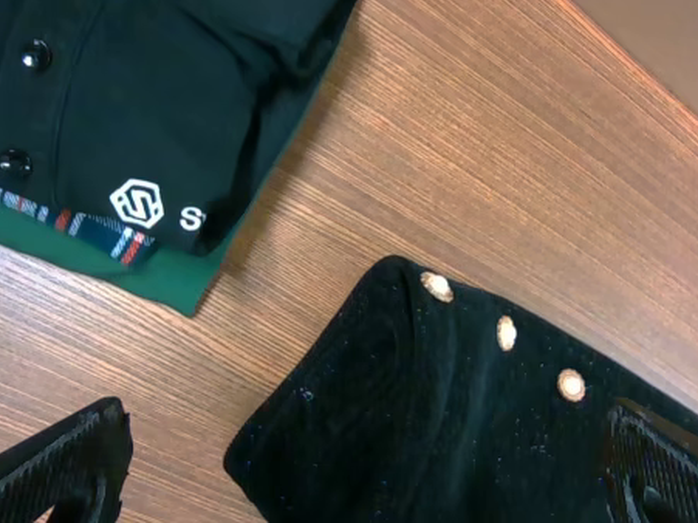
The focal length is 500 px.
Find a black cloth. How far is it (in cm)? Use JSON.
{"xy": [163, 96], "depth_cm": 21.7}
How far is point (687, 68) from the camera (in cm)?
40.7
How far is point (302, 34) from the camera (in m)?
0.247
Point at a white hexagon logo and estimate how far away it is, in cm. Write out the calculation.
Location: (136, 198)
Edge pixels: (112, 195), (163, 209)
Span in the image = √((163 − 112)² + (209 − 195)²) = 53 px
Actual span ≈ 2.3 cm
Depth = focal length × actual span ÷ span in the image = 500 × 2.3 ÷ 53 = 21.7 cm
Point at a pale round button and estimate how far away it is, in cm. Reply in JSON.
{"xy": [570, 378], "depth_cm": 37.0}
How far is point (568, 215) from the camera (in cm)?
39.8
